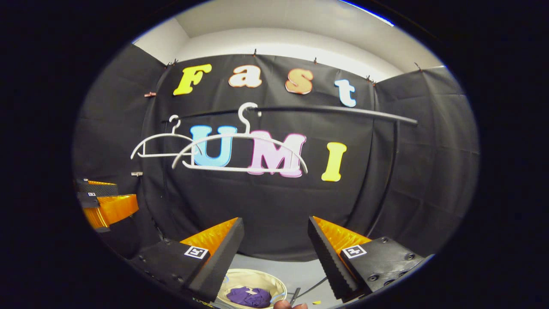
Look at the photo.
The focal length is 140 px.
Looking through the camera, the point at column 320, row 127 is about 85.5 cm away.
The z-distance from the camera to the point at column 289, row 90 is 80.0 cm.
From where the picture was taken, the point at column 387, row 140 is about 81.2 cm away.
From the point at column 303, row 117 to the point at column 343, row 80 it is 54.9 cm.
